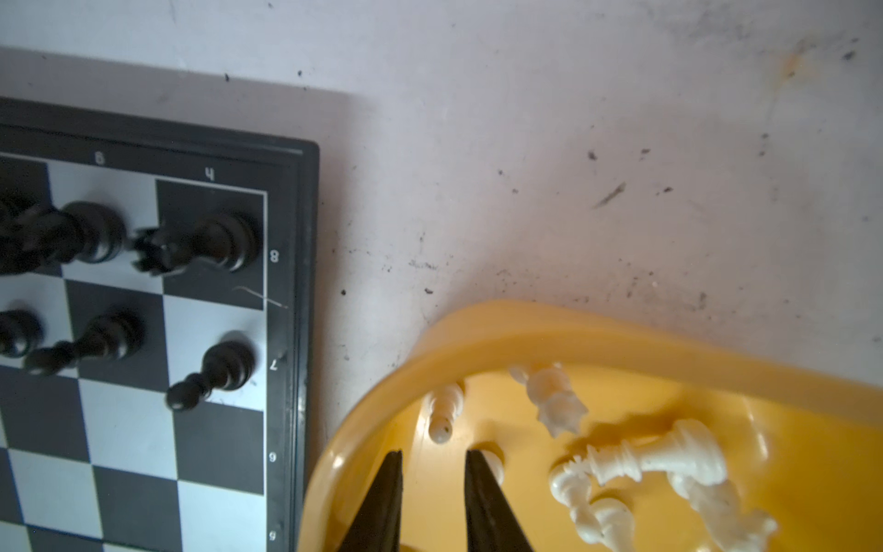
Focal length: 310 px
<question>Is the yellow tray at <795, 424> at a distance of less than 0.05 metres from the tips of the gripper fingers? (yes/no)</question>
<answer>No</answer>
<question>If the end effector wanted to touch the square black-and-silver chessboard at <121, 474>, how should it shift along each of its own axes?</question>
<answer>Left by 0.123 metres / down by 0.028 metres / forward by 0.018 metres</answer>
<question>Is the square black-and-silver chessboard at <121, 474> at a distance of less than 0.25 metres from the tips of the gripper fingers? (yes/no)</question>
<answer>Yes</answer>
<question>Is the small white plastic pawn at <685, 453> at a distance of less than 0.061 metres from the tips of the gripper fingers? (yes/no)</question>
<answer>No</answer>
